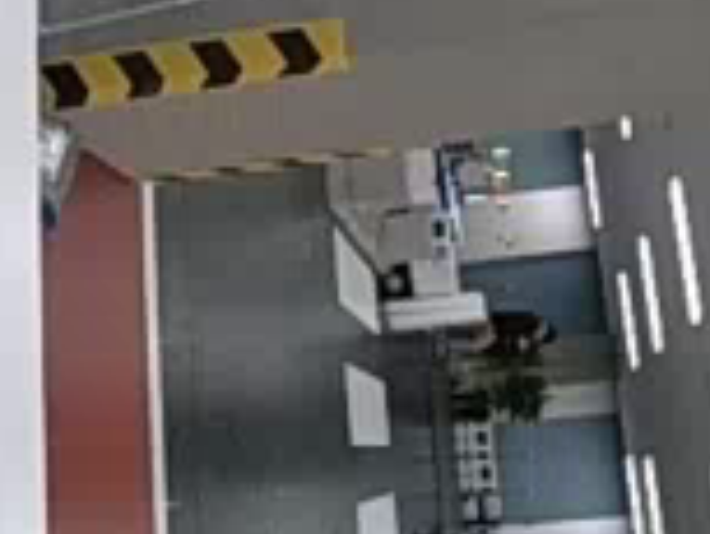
is the spot at pixel (452, 48) further away than 300 cm from cam
(a) Yes
(b) No
Answer: b
I'm checking: the spot at pixel (419, 58) further than 300 cm from the camera?
(a) No
(b) Yes
Answer: a
Pick the farther one: the spot at pixel (364, 438) or the spot at pixel (252, 16).
(a) the spot at pixel (364, 438)
(b) the spot at pixel (252, 16)
Answer: a
